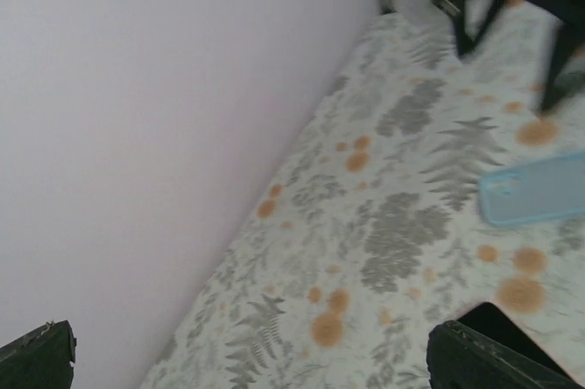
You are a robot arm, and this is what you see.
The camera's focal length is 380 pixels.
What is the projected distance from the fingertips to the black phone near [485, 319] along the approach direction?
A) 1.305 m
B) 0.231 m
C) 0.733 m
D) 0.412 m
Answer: B
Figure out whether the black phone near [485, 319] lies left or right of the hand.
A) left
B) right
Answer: B
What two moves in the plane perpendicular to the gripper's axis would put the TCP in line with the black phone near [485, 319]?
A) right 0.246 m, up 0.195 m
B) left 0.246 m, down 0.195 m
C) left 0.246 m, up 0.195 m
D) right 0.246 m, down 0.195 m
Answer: D
